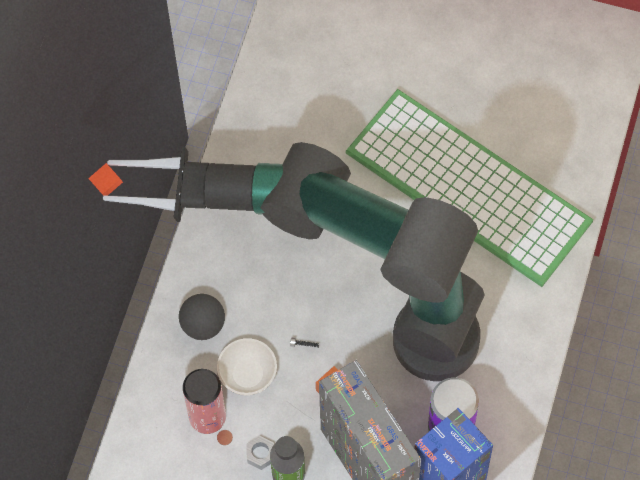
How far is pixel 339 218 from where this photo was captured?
2934 mm

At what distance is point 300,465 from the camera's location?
2.951m

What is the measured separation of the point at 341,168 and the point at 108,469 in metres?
0.537

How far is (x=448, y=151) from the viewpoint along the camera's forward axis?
321.0 centimetres

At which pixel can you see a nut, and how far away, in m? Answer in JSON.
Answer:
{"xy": [255, 444], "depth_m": 3.035}

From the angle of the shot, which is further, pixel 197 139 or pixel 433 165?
pixel 197 139

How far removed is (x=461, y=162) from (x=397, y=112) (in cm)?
12.5

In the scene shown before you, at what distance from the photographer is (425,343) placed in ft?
9.783

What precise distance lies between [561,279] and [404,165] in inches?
11.33

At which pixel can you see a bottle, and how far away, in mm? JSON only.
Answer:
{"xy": [287, 460], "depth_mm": 2930}

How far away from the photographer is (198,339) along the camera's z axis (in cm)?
308.6

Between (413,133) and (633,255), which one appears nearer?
(413,133)

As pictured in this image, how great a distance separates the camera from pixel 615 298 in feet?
13.615

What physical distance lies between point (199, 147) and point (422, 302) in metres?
1.468

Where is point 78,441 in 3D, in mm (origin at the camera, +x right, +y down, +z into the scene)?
(-452, 377, 4037)

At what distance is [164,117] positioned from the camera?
13.206 feet

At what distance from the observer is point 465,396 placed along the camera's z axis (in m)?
2.948

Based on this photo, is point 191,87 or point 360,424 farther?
point 191,87

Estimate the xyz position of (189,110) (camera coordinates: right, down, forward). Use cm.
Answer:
(-26.1, -25.9, 432.1)
